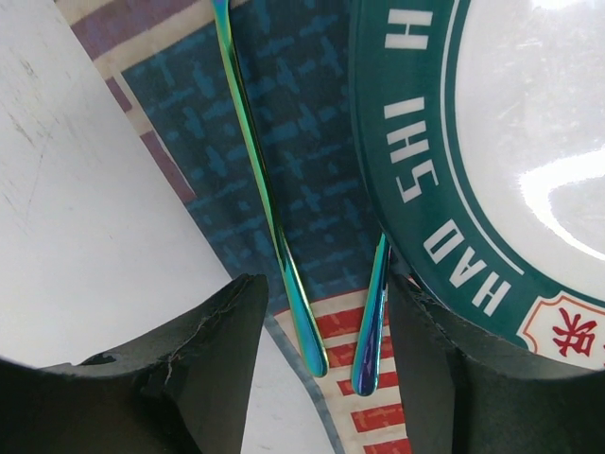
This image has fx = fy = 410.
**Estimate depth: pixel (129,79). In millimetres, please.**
Roughly 136 millimetres.

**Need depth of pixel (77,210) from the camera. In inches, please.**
That's 6.9 inches.

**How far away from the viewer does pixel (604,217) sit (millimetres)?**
I'd estimate 114 millimetres.

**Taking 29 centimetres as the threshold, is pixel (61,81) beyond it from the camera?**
nope

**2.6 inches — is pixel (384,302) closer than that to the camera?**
nope

